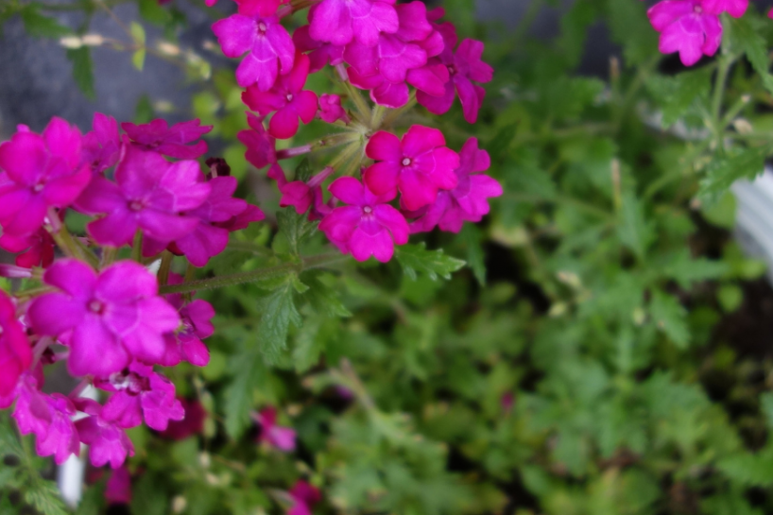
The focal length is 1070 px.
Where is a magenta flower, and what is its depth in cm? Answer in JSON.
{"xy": [105, 316], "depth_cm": 14.6}
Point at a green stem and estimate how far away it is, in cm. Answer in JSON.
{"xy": [252, 274], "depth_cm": 16.4}
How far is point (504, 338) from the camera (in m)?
0.262
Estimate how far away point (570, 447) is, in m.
0.256
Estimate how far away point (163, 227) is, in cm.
15.0
